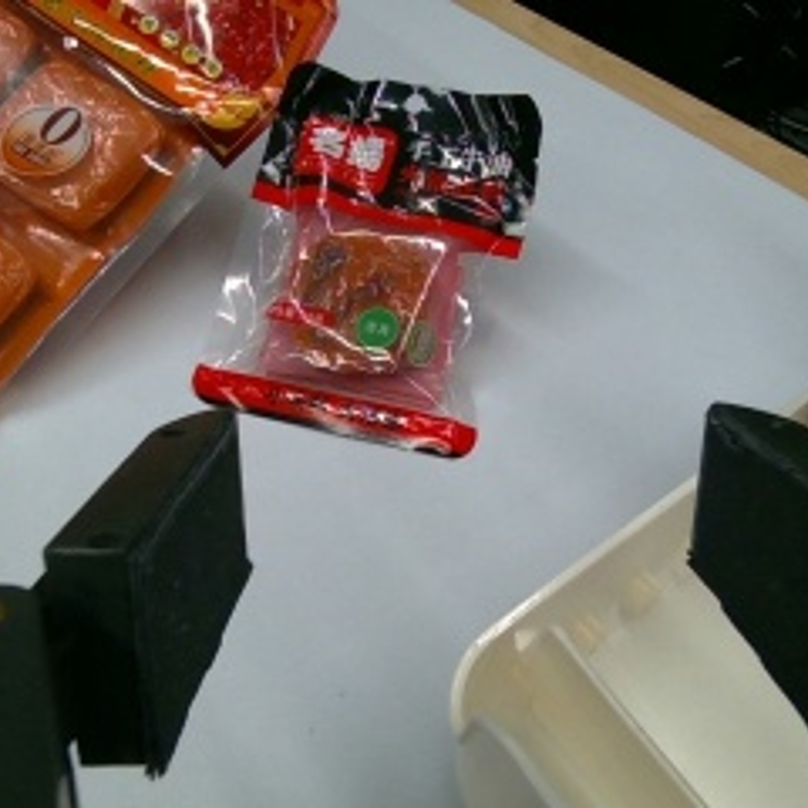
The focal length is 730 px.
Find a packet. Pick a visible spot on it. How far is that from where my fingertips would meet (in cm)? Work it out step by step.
Where the fingertips would meet: at (467, 447), depth ≈ 11.2 cm
Packet: at (392, 186), depth ≈ 30.4 cm
Ahead = object depth - fingertip depth = 30.4 - 11.2 = 19.2 cm
Right of the fingertips ≈ -1.6 cm
Down from the fingertips ≈ -9.7 cm
Distance = sqrt(ahead^2 + right^2 + down^2) = sqrt(19.2^2 + (-1.6)^2 + (-9.7)^2) = 21.6 cm
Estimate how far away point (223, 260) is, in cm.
34.8
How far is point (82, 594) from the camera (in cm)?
6.7
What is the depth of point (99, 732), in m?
0.070
